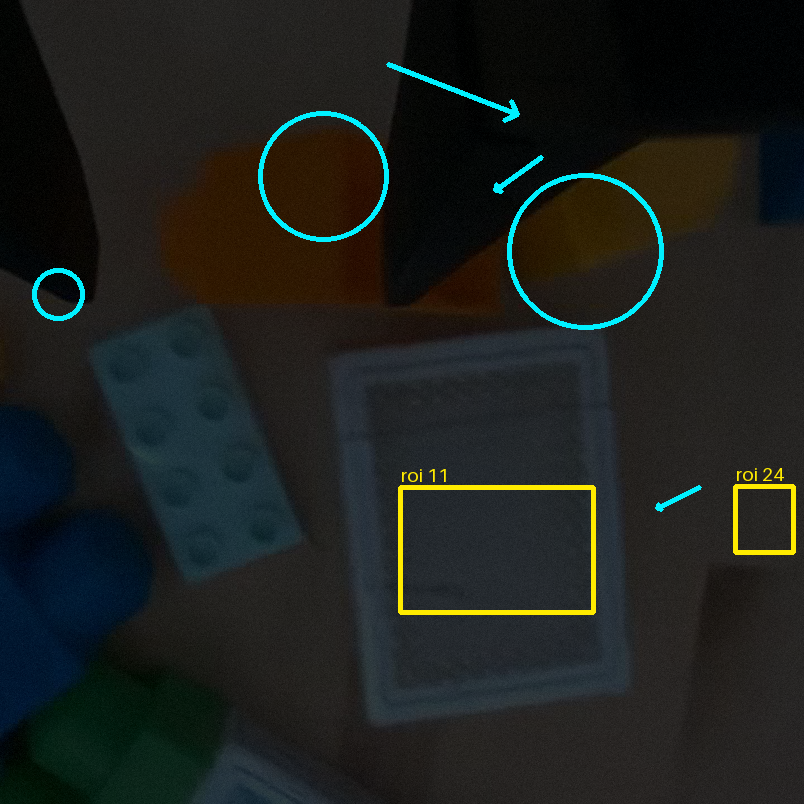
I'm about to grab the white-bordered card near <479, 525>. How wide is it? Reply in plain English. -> Maybe 0.063 m.
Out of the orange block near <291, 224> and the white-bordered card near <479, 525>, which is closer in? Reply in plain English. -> Closer: the orange block
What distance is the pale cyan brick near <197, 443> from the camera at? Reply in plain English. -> It's roughly 0.172 m from the lens.
